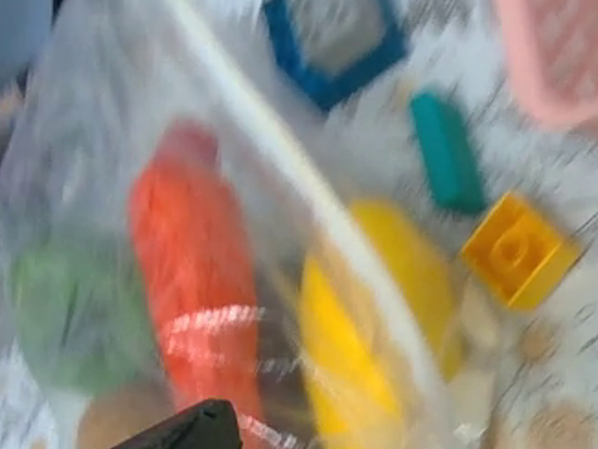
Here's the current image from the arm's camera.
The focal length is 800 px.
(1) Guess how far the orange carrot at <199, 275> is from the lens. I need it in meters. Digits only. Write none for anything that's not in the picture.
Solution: 0.266
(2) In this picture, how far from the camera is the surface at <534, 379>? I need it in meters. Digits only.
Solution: 0.293
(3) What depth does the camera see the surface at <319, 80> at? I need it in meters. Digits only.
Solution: 0.377
